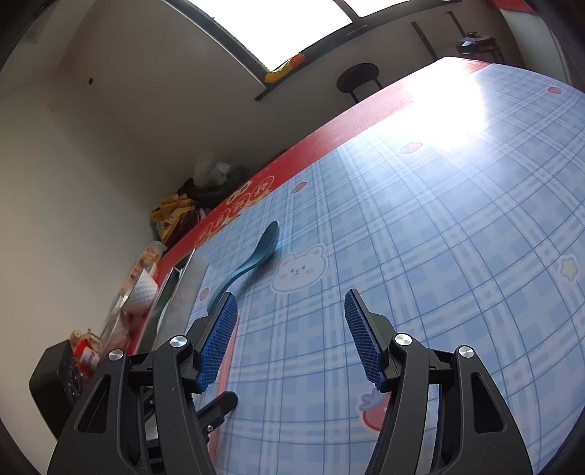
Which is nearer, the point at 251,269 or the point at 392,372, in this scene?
the point at 392,372

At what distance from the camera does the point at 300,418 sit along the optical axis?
0.367 ft

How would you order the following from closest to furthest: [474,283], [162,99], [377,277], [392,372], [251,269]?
[392,372]
[474,283]
[377,277]
[251,269]
[162,99]

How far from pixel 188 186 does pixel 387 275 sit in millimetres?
1281

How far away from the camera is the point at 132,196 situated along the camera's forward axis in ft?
3.37

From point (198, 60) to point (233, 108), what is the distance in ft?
1.29

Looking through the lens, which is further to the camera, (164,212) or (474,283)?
(164,212)

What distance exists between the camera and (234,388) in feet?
0.54

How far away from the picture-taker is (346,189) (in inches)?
9.84

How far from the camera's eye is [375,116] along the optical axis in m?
0.34

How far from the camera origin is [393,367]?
6.3 cm

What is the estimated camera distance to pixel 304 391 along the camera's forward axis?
4.96 inches

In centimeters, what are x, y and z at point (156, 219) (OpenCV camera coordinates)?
(-71.4, -12.7, 107.1)

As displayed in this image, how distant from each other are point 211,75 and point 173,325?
4.197 feet

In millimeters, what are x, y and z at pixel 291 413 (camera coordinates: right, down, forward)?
(2, 112, 118)

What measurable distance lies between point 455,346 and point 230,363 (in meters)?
0.19

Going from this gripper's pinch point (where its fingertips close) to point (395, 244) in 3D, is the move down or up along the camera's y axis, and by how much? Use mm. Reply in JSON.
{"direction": "up", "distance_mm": 35}

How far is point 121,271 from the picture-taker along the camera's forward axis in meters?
0.83

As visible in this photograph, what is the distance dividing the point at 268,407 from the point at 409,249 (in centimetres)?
15.2

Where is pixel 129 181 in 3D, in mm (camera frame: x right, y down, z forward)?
(-925, -359, 1041)

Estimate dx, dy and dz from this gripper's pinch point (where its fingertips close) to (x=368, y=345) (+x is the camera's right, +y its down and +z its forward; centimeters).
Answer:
(3.0, 0.4, -5.1)

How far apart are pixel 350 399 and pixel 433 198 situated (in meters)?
0.16

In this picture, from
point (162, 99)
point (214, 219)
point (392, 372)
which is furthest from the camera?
point (162, 99)

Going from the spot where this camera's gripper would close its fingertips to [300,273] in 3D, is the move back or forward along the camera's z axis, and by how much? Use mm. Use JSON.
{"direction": "forward", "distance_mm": 81}

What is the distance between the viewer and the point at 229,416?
5.65 inches

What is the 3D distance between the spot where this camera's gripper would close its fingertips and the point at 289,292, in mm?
74
